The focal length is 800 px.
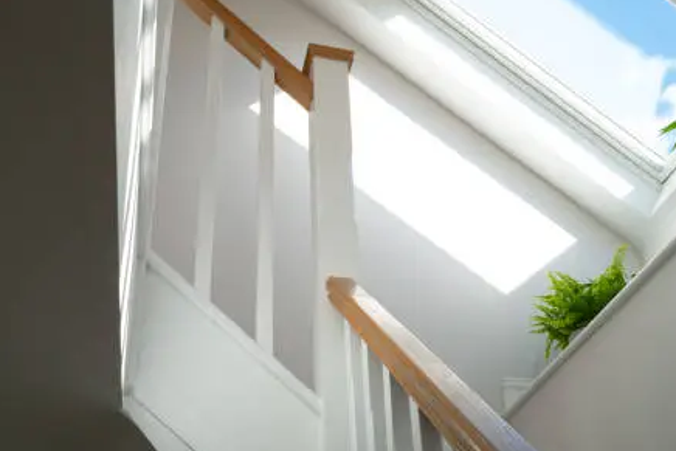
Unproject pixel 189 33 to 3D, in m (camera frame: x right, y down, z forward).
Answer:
(-0.67, -0.87, 3.60)

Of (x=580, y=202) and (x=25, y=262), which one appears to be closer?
(x=25, y=262)

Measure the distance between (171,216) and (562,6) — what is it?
196cm

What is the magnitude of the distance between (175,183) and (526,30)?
1735 millimetres

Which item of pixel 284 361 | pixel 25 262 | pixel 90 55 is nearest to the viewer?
pixel 90 55

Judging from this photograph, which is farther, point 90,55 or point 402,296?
point 402,296

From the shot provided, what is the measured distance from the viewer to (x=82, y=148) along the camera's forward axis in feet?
3.24

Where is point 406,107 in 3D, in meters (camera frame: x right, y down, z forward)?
(0.32, -0.55, 3.76)

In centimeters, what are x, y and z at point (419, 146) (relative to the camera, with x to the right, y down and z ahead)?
(37, -36, 368)

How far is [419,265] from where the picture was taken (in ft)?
11.2

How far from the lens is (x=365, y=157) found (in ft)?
11.8

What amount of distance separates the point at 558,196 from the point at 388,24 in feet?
3.60

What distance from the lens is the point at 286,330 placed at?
3087mm

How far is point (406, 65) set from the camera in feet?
12.3

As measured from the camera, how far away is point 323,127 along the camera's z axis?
2.07m

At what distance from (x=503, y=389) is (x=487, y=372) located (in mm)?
89

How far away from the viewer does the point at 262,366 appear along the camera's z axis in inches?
69.5

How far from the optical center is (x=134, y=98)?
1.26 meters

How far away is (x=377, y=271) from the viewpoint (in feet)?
11.0

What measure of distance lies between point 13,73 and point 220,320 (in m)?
0.99

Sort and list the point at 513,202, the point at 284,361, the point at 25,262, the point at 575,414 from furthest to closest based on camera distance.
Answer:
the point at 513,202 > the point at 284,361 > the point at 575,414 > the point at 25,262

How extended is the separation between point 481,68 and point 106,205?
2836 mm

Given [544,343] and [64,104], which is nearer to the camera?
[64,104]
